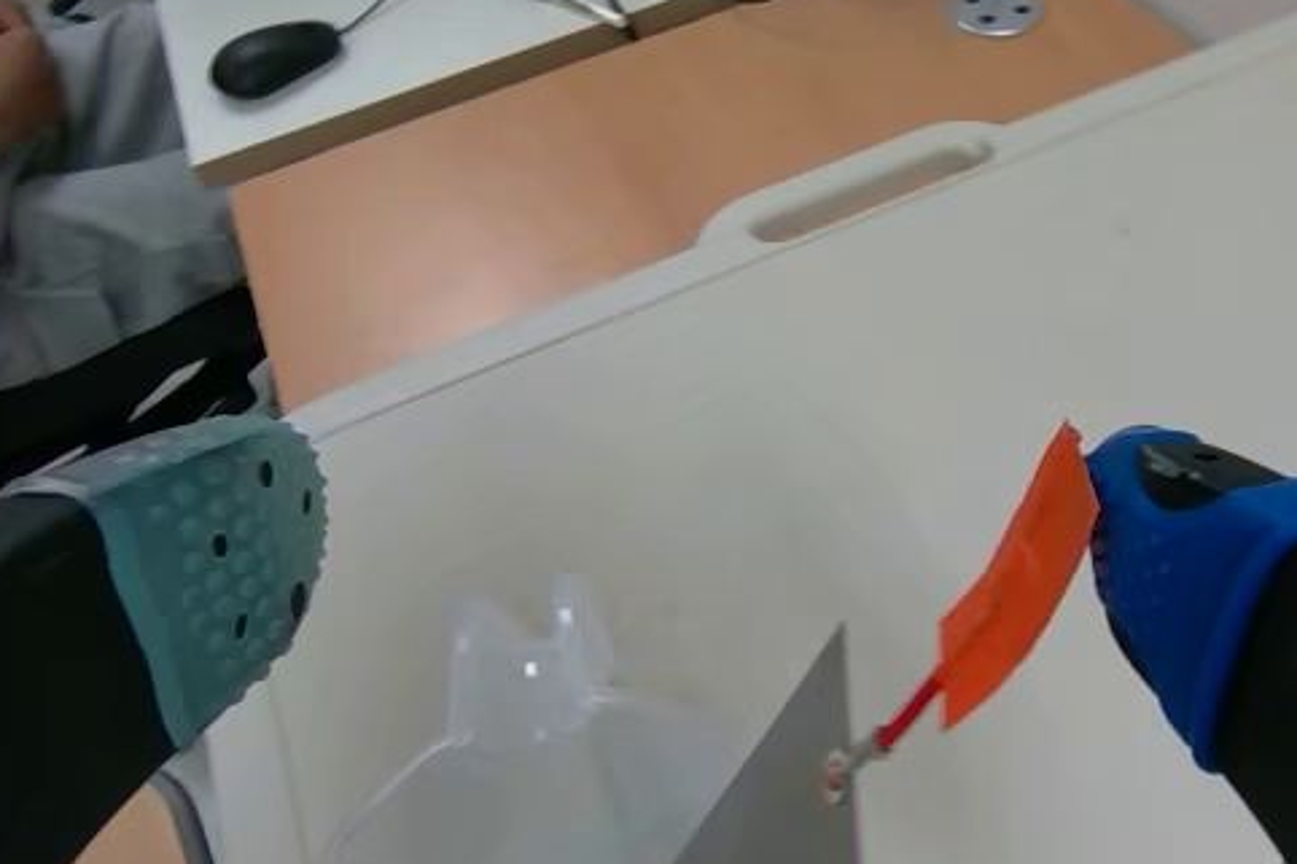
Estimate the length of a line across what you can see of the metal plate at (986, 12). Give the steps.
Actual size ≈ 7.3 cm
Opposite edges: (948, 8), (1042, 8)
Size in pixels = 1042 − 948 = 94 px
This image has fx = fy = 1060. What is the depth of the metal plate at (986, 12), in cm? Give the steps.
Depth = focal length × actual size ÷ size in pixels = 1060 × 7.3 ÷ 94 = 82.3 cm
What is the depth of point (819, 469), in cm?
34.1
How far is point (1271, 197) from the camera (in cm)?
39.3
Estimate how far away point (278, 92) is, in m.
0.826
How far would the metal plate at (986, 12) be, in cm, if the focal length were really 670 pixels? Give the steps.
Depth = focal length × actual size ÷ size in pixels = 670 × 7.3 ÷ 94 = 52.0 cm
